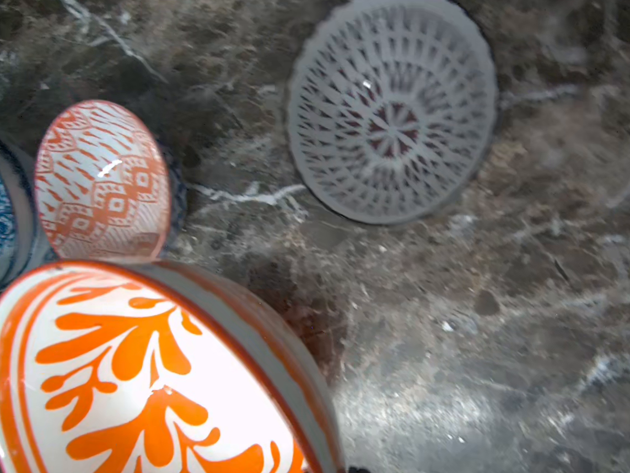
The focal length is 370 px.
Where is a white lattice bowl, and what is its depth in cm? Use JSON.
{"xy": [393, 86], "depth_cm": 23.8}
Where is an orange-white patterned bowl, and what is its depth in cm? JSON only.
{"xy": [106, 203], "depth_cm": 29.2}
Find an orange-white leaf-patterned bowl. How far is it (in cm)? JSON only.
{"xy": [161, 418], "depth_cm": 14.4}
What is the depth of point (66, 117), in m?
0.26
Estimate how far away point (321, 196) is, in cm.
21.7
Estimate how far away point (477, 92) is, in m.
0.20
